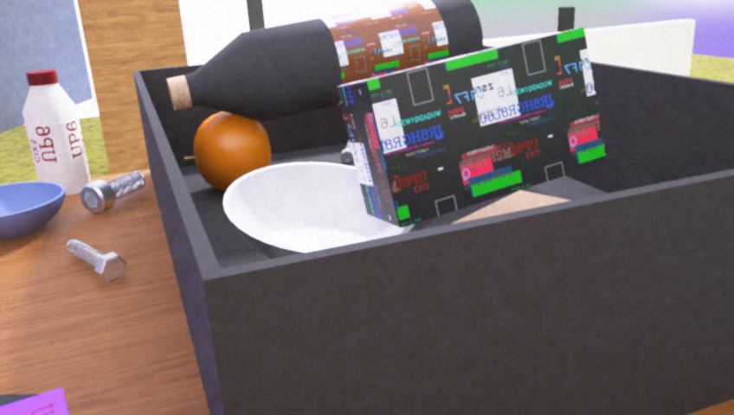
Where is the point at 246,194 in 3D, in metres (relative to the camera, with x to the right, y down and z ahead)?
(-0.087, -0.009, 0.480)

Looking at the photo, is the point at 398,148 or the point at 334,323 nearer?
the point at 334,323

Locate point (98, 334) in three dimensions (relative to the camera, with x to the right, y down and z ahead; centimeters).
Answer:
(-17.3, 8.2, 42.8)

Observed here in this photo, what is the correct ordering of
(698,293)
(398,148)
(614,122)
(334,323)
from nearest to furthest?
(334,323) → (698,293) → (398,148) → (614,122)

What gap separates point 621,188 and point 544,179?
19.8 centimetres

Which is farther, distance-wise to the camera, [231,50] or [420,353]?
[231,50]

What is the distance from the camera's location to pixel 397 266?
238 millimetres

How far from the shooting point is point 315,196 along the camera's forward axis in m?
0.51

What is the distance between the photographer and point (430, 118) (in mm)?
408

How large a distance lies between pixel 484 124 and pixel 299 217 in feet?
0.53

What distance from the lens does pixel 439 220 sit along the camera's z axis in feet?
1.90

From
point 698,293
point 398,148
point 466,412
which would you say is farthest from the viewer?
point 398,148

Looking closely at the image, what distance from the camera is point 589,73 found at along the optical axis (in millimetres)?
440

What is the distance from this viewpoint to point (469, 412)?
0.890 feet

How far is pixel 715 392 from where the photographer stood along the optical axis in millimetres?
324

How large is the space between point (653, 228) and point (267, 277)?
0.16m

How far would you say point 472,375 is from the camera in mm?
266

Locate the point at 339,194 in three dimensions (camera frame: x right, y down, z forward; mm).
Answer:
(-21, -10, 516)

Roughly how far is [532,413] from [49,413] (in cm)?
18.8

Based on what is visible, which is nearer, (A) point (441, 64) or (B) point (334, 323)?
(B) point (334, 323)

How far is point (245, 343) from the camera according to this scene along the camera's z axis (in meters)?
0.23

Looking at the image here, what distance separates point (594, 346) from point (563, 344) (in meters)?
0.02

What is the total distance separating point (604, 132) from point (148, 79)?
1.612ft
